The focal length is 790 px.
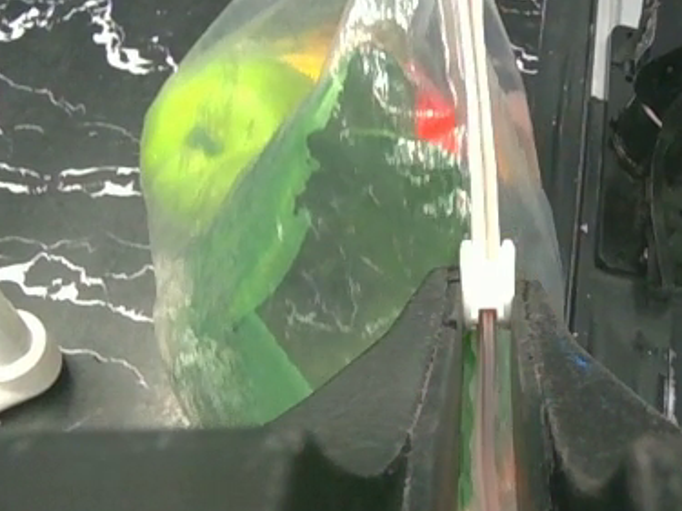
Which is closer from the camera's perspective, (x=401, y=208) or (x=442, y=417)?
(x=442, y=417)

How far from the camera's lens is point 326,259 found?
0.623ft

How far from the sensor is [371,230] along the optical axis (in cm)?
17.9

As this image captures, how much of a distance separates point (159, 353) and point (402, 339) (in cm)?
35.8

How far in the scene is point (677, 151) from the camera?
0.455 meters

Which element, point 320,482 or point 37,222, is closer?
point 320,482

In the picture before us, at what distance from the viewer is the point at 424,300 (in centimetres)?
12.7

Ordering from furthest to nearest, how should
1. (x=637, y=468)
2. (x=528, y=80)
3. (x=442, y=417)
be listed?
(x=528, y=80), (x=442, y=417), (x=637, y=468)

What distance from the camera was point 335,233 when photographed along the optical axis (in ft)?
0.611

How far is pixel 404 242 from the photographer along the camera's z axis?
0.574ft

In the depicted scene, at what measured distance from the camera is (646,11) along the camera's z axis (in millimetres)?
423

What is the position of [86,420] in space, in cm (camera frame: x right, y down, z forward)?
(-12.4, 8.2, 43.5)

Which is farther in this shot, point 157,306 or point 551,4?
point 551,4

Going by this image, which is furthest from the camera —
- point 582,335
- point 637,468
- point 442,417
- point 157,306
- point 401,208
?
point 582,335

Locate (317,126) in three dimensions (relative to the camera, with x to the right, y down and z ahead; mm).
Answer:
(-5, -30, 184)

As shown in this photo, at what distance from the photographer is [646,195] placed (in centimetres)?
49.3

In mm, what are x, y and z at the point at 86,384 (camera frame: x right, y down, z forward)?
(-127, 65, 442)

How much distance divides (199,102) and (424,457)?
239mm

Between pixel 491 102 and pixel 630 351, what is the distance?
36.3cm

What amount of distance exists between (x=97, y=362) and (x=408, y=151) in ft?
1.048

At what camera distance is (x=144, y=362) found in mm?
447
